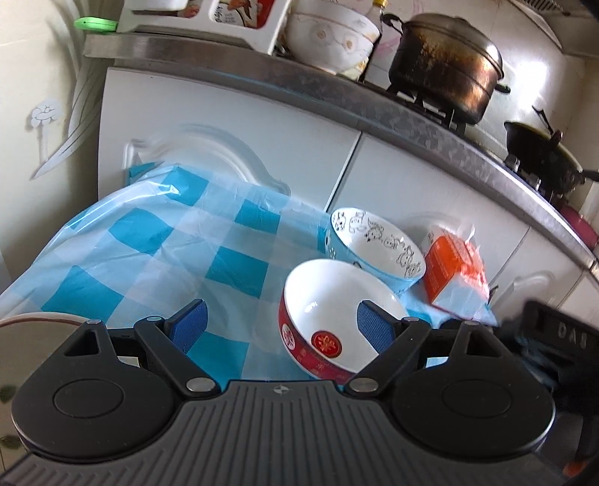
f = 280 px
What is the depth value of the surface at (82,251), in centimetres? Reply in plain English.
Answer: The estimated depth of the surface at (82,251) from the camera is 19.1 centimetres.
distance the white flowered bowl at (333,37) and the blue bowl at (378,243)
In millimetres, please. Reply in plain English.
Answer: The real-world distance between the white flowered bowl at (333,37) and the blue bowl at (378,243) is approximately 255 millimetres.
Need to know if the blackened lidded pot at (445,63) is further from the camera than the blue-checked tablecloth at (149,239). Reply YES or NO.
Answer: YES
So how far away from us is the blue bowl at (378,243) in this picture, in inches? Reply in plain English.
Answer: From the viewpoint of this photo, the blue bowl at (378,243) is 12.8 inches away.
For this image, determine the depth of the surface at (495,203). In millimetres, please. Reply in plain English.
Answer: From the viewpoint of this photo, the surface at (495,203) is 363 millimetres away.
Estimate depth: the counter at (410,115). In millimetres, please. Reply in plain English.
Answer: From where the picture was taken, the counter at (410,115) is about 286 millimetres away.
